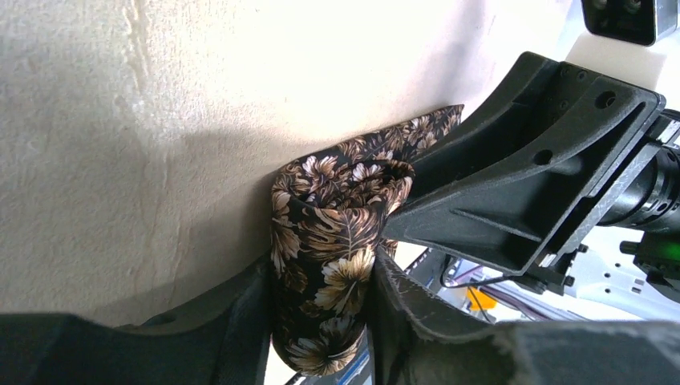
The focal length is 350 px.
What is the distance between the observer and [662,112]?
14.4cm

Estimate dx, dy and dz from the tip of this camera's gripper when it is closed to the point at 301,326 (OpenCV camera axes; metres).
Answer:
(-0.008, 0.021, -0.027)

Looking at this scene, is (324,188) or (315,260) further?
(324,188)

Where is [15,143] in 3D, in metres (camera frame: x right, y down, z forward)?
(-0.066, -0.010, 0.068)

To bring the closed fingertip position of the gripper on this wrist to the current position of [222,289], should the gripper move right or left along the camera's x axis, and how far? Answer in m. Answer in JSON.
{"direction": "left", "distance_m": 0.027}

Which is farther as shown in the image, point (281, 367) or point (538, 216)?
point (538, 216)

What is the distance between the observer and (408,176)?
163 millimetres

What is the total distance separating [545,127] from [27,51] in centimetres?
20.5

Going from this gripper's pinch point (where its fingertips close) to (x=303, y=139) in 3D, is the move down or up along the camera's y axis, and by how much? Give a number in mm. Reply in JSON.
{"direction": "up", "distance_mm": 48}

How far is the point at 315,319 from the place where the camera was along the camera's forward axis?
12.0cm

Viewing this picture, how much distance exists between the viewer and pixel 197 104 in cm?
9.6

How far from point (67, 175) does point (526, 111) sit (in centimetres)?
20.3

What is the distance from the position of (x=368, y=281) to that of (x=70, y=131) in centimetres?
8.3

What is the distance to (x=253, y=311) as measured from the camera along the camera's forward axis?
3.16 inches

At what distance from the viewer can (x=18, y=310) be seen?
0.08 meters

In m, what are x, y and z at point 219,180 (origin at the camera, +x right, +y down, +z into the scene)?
(-0.041, -0.005, 0.113)

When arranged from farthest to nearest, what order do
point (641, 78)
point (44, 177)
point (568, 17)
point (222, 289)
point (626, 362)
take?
point (568, 17)
point (641, 78)
point (222, 289)
point (44, 177)
point (626, 362)

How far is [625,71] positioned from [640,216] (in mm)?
84

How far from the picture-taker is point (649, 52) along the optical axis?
16.0 cm

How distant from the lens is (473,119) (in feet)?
0.64

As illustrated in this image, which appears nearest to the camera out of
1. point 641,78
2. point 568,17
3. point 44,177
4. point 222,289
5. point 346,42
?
point 44,177

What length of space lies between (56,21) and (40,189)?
0.04 meters

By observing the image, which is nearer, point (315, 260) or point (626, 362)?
point (626, 362)

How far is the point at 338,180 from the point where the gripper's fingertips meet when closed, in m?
0.03

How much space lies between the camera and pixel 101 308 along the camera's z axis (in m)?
0.10

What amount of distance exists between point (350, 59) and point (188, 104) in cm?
7.6

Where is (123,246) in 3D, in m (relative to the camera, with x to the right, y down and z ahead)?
(-0.061, 0.014, 0.094)
